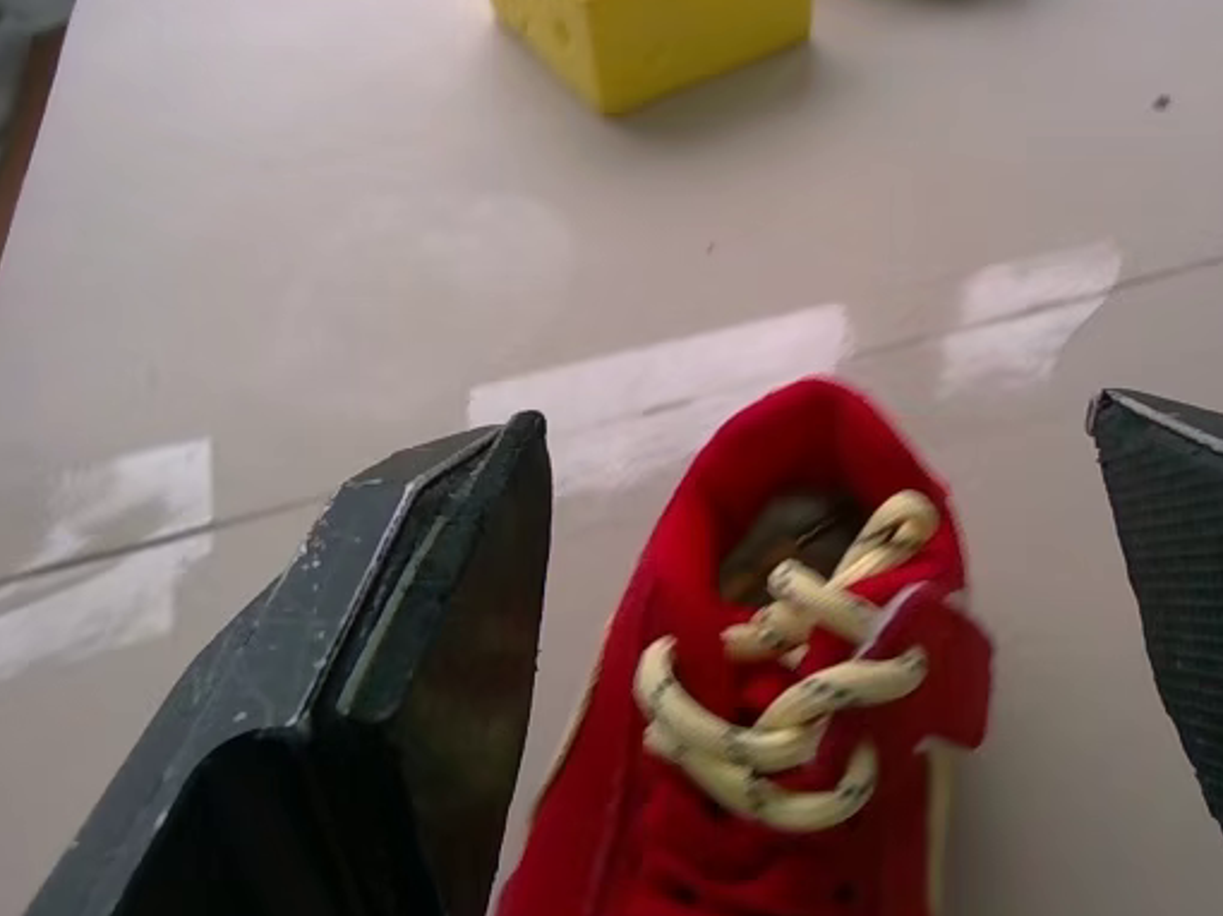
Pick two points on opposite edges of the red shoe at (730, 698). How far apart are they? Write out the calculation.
True size ≈ 6.2 cm
Edge pixels: (604, 647), (946, 786)
Size in pixels = √((946 - 604)² + (786 - 647)²) = 369 px
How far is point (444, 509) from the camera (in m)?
0.07
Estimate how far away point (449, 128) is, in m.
0.34
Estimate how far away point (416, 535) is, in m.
0.07
